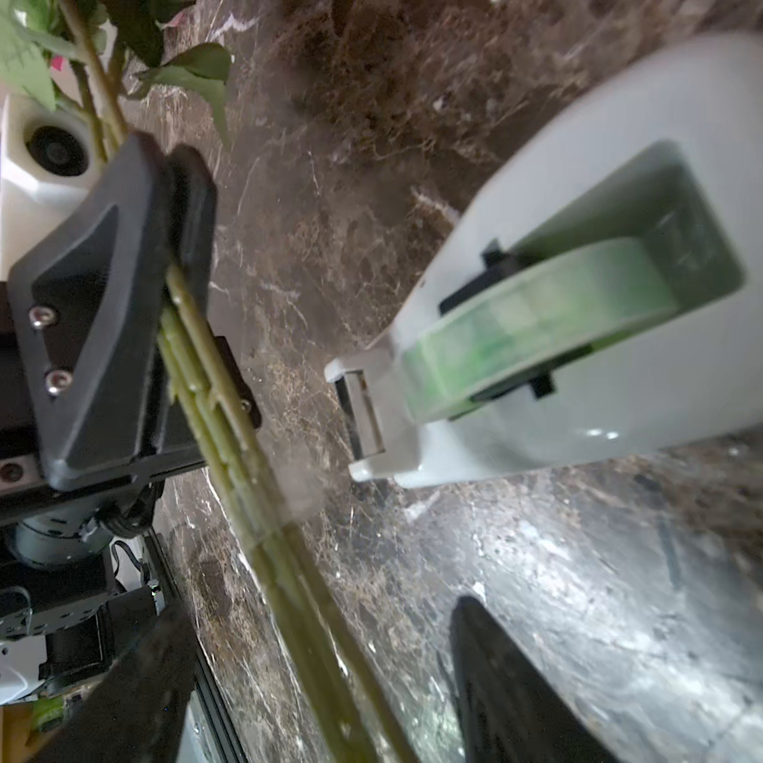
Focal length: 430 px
> Along the gripper's forward direction, how far do the fingertips have left to the stiff thin stems at (227,430)?
0.02 m
> Q: in the tool frame, how should the end effector translate to align with the stiff thin stems at (227,430)?
left by 0.02 m and up by 0.03 m
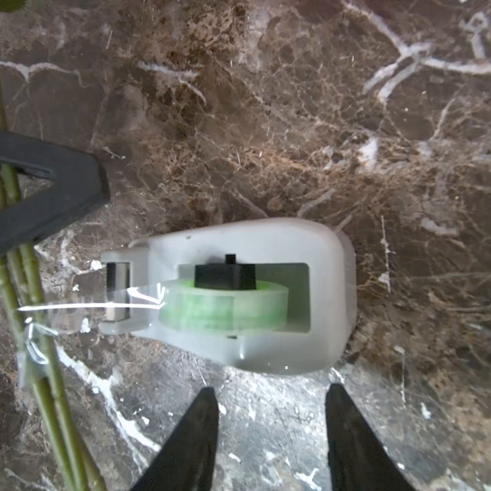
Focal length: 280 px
> Q: in the tool frame, how should the end effector translate to align with the tape dispenser at (249,298)?
left by 0.01 m and up by 0.03 m
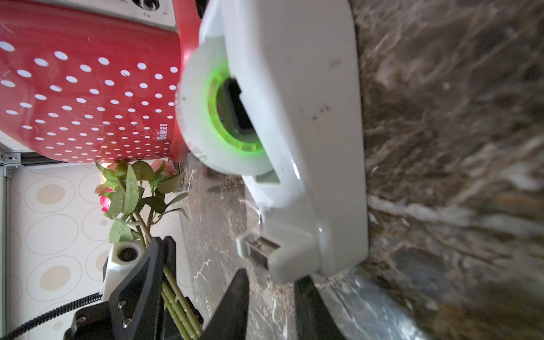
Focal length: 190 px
> Q: in the tool frame, how should the end effector translate to align with the pale roll at (203,123)?
left by 0.03 m and up by 0.07 m
